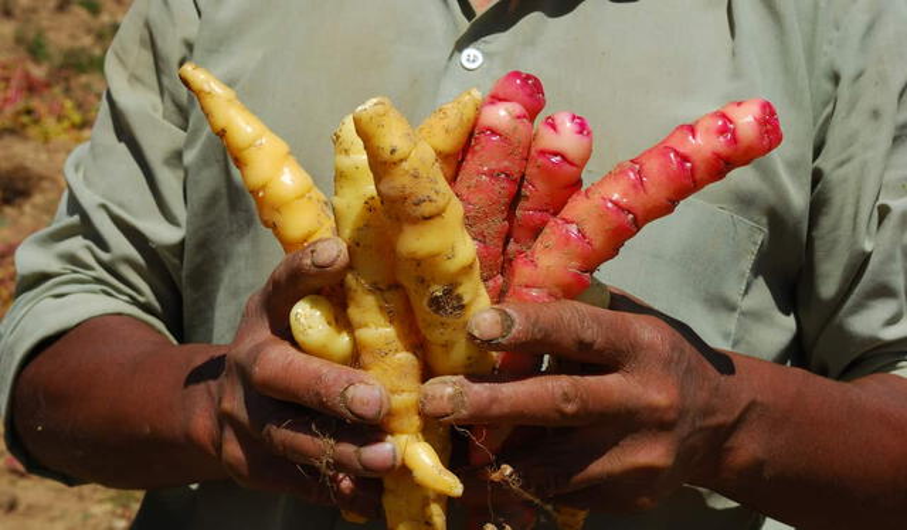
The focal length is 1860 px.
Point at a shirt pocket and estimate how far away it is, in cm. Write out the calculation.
Pixel: (692, 267)
Endpoints: (603, 265), (751, 271)
Span in the image = sqrt((751 - 603)^2 + (271 - 265)^2) = 148 px
Actual span ≈ 7.5 cm
Depth = focal length * actual span / span in the image = 1860 * 7.5 / 148 = 94.3 cm
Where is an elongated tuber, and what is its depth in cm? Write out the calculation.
Pixel: (277, 201)
Endpoints: (192, 63), (347, 363)
Span in the image = sqrt((347 - 192)^2 + (363 - 63)^2) = 338 px
Actual span ≈ 15.3 cm
Depth = focal length * actual span / span in the image = 1860 * 15.3 / 338 = 84.2 cm
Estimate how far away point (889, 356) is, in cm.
96.1
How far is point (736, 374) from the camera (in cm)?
86.5
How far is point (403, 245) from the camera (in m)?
0.788
